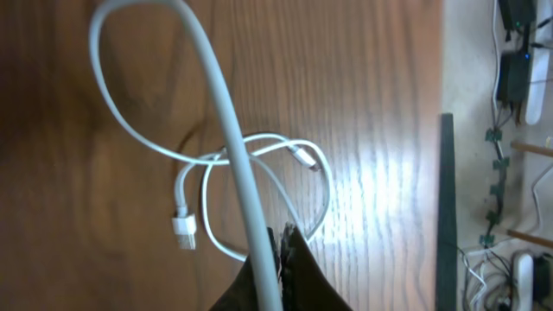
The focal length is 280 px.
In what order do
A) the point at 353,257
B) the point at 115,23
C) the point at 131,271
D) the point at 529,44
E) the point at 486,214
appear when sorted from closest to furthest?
the point at 115,23, the point at 131,271, the point at 353,257, the point at 529,44, the point at 486,214

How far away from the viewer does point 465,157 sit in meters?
1.220

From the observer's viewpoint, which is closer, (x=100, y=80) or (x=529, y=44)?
(x=100, y=80)

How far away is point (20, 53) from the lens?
18.1 centimetres

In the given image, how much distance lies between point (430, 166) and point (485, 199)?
133.3 cm

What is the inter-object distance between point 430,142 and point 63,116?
0.287 meters

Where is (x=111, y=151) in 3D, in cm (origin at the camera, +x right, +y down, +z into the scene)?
(-11.6, -0.2, 19.9)

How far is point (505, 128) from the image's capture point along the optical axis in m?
1.237

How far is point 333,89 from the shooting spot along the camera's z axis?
0.727 ft

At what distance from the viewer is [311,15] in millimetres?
210

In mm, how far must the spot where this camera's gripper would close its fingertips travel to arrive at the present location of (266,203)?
131

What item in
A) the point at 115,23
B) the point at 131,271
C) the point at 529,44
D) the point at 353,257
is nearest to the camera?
the point at 115,23

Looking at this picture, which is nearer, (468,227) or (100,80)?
(100,80)

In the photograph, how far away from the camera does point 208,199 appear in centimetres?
21.6

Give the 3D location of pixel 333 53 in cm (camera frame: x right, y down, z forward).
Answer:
(4.7, -7.8, 21.7)

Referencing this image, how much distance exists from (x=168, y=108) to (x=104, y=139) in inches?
1.95

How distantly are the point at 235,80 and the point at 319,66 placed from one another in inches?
2.59

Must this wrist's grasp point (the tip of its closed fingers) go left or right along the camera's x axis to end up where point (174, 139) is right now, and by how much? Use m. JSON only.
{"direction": "left", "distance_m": 0.073}

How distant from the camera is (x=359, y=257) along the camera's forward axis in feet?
0.817

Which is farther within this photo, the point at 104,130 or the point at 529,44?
the point at 529,44

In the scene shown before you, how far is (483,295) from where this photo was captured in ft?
4.457

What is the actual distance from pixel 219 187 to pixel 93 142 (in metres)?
0.094

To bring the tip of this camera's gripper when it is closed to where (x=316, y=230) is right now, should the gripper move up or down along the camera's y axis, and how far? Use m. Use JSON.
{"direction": "down", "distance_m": 0.029}

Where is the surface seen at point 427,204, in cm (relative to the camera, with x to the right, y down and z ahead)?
(14.0, 4.6, 25.4)

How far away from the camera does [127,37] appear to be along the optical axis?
0.623 ft

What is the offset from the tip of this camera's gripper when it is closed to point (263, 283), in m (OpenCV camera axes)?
(-0.002, -0.007, -0.034)

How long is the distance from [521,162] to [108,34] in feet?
5.479
